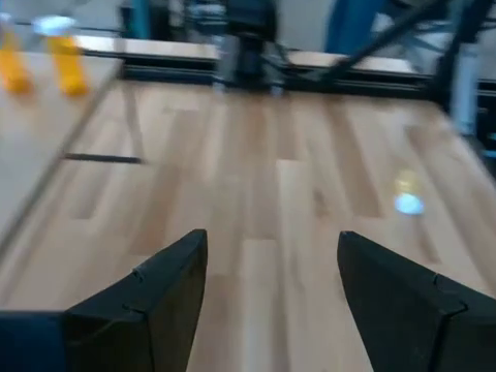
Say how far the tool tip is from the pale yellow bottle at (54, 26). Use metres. Approx. 0.275 metres.
